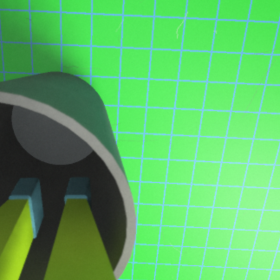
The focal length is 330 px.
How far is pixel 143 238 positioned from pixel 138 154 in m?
0.067

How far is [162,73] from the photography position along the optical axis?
0.195m

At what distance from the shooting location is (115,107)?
0.201 meters

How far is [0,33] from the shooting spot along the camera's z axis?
182 mm

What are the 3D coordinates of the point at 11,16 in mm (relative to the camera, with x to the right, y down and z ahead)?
(-72, -69, 179)

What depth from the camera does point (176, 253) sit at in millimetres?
244

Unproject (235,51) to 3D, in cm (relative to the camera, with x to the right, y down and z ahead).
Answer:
(5.4, -5.0, 19.3)

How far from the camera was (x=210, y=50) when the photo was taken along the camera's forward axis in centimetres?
19.2

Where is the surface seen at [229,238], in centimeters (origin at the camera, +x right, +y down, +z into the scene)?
(6.4, 7.1, 24.1)

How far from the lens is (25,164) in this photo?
0.641ft

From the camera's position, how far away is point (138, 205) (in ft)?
0.745

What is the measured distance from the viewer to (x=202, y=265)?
0.249m

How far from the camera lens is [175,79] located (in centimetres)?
19.7
